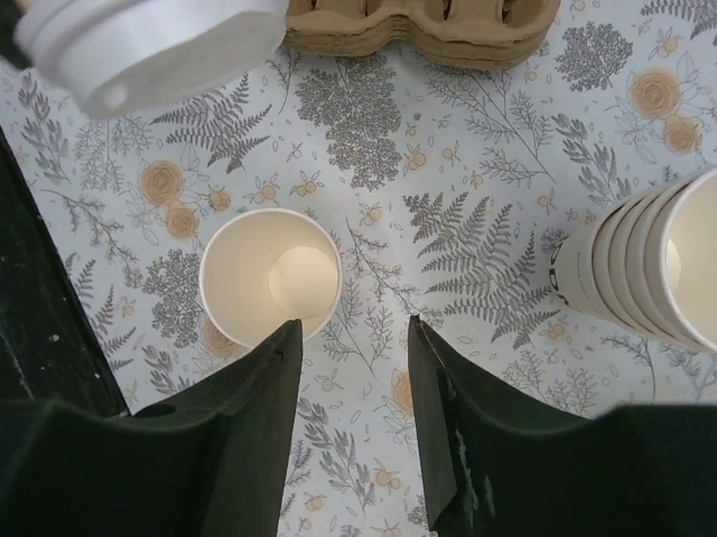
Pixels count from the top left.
If depth is the z coordinate along the optical axis, pointing away from the lens, is the depth of the cup at <270, 269> lower than that of the lid at <126, 56>?
no
If someone accidentally deleted half the image and the lid at <126, 56> vanished, which half went, left or right?
left
If this photo were converted to a disparity image with closer points shown lighter, which would be lighter, the lid at <126, 56> or the cup at <270, 269>?
the lid
Would the lid at <126, 56> have a smaller row number than the cup at <270, 269> in an image array where row 0 is the top?
yes
